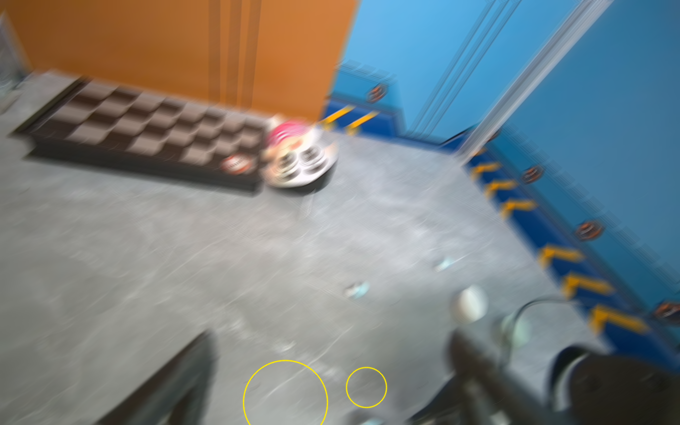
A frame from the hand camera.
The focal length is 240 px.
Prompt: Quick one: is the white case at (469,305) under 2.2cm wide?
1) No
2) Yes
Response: 1

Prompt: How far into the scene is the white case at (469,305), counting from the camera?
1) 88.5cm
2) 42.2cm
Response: 2

